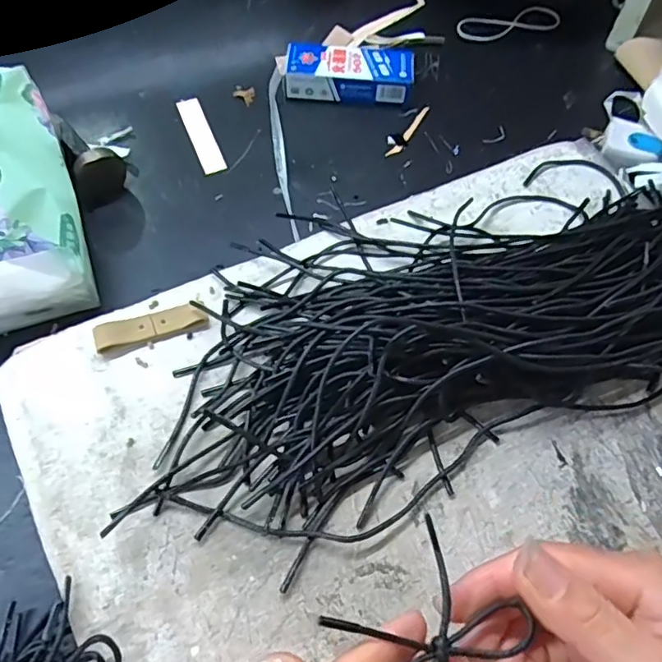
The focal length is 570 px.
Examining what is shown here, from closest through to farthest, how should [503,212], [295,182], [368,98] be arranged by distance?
[503,212] → [295,182] → [368,98]

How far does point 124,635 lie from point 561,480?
0.215 meters

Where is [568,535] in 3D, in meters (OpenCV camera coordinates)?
(0.113, 0.097, 0.271)

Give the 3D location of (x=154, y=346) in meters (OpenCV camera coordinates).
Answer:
(-0.098, 0.008, 0.316)

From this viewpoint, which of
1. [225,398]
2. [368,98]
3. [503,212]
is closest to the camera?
[225,398]

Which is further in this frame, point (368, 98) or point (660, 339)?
point (368, 98)

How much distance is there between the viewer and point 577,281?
1.015ft

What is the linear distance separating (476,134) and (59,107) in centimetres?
33.2

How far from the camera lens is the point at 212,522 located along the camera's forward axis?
10.52 inches

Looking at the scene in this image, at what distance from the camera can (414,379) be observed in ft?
0.909

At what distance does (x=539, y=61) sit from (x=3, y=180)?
0.458 metres

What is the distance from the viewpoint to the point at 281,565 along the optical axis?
0.260 metres

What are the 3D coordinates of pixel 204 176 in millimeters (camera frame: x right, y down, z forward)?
(-95, -116, 428)

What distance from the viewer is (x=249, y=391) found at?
29.7 cm

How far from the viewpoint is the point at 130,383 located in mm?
304

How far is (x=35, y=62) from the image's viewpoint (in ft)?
1.475

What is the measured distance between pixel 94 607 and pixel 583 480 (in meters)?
0.237

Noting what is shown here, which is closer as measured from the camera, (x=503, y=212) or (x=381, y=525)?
(x=381, y=525)

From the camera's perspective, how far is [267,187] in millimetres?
420

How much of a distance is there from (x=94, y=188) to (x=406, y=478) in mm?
292

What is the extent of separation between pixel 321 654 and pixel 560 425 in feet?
0.538

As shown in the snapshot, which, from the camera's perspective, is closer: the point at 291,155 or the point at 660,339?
the point at 660,339

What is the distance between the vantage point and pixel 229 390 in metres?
0.299
